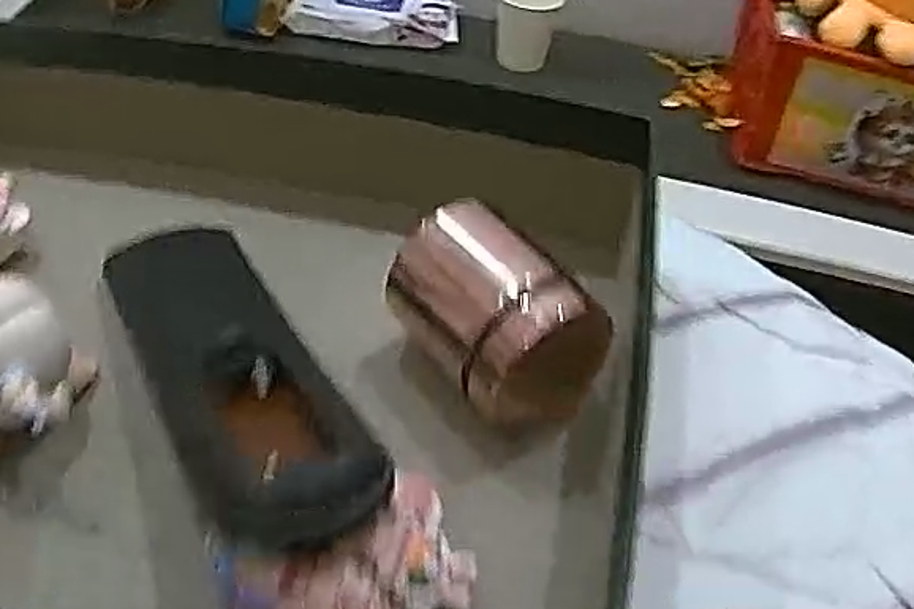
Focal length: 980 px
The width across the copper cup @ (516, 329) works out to 1.7 inches.
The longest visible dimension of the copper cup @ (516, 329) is 2.7 inches.
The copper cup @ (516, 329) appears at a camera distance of 10.1 inches.
